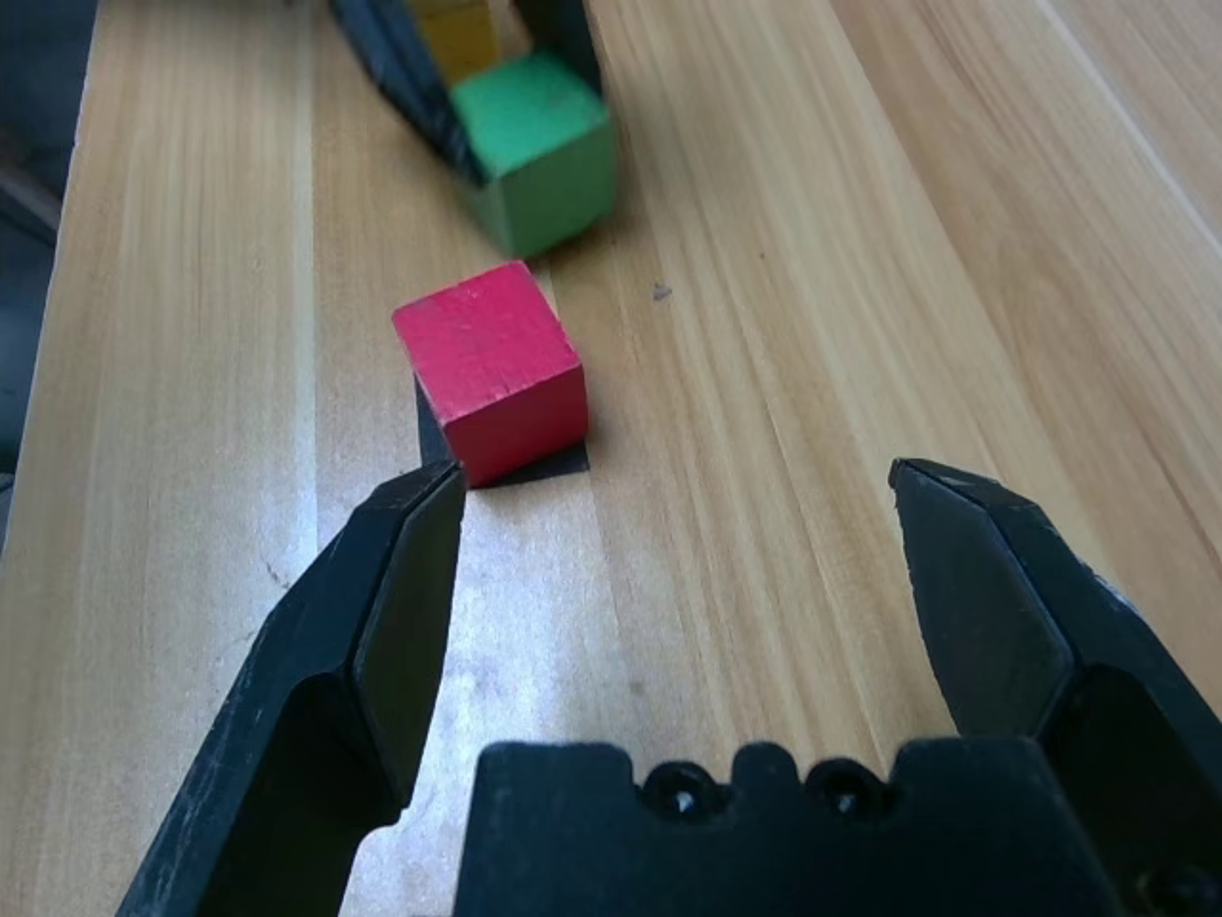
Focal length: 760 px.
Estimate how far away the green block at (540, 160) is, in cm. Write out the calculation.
Actual span ≈ 5.7 cm
Opposite edges: (508, 64), (566, 238)
Apparent span = sqrt((566 - 508)^2 + (238 - 64)^2) = 183 px
Depth = focal length * actual span / apparent span = 760 * 5.7 / 183 = 23.7 cm
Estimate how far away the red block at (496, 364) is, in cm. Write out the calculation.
Actual span ≈ 5.2 cm
Opposite edges: (460, 283), (538, 457)
Apparent span = sqrt((538 - 460)^2 + (457 - 283)^2) = 191 px
Depth = focal length * actual span / apparent span = 760 * 5.2 / 191 = 20.7 cm
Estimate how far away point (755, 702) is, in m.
0.19
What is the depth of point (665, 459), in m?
0.22
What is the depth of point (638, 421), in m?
0.23
